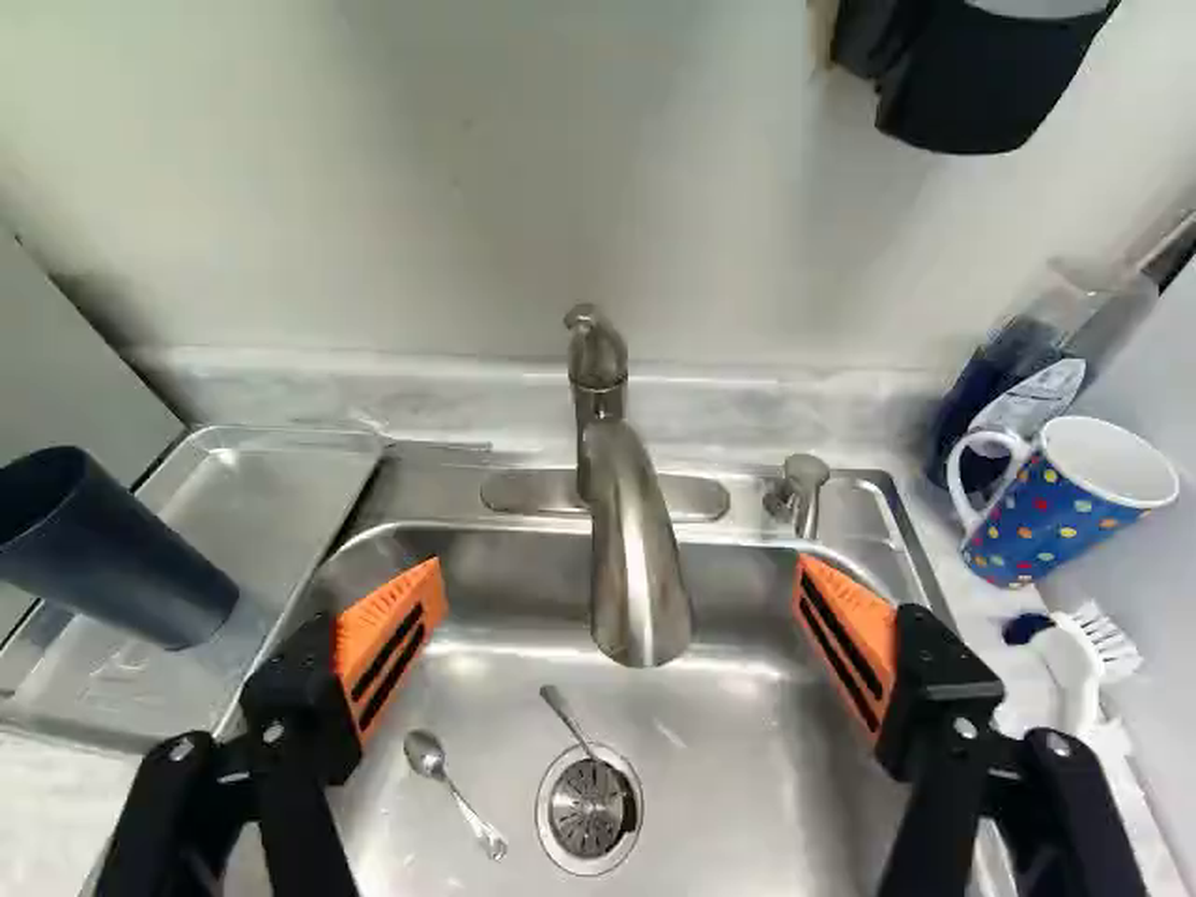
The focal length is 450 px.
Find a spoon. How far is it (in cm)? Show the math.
Pixel: (458, 795)
Endpoints: (410, 731), (495, 860)
Size in the image = sqrt((495 - 410)^2 + (860 - 731)^2) = 154 px
True size: about 16.1 cm
Depth = focal length * true size / size in the image = 450 * 16.1 / 154 = 47.0 cm
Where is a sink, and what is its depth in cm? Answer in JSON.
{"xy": [748, 767], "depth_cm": 49.3}
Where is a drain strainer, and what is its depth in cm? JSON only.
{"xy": [589, 810], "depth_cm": 47.9}
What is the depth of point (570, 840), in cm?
46.2
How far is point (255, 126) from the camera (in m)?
0.34
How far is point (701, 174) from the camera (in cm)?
34.3
